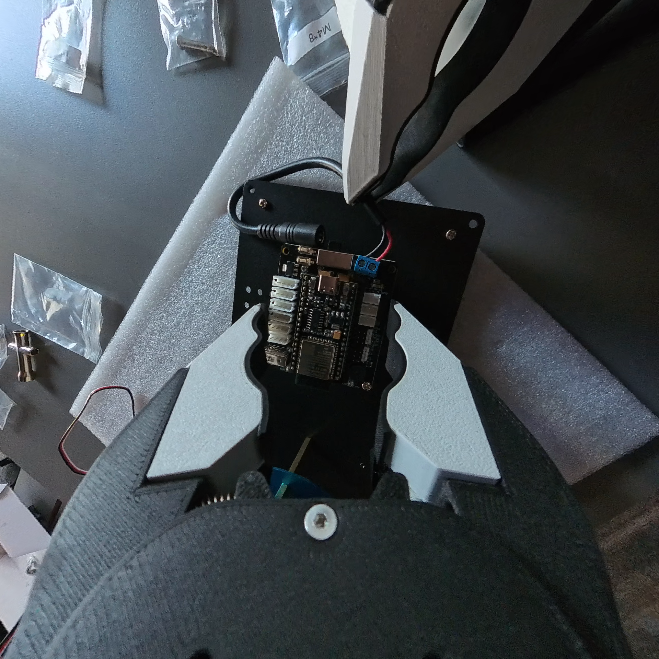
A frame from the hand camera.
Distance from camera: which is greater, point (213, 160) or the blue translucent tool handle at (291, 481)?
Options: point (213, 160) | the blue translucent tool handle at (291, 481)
point (213, 160)
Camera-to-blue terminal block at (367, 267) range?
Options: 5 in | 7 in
5 in
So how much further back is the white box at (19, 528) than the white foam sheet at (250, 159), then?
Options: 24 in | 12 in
24 in
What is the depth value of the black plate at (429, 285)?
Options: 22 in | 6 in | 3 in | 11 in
6 in
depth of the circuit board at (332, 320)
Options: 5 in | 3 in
5 in
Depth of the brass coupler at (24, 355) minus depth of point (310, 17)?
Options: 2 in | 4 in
4 in
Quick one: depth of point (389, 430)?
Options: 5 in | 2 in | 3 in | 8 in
3 in
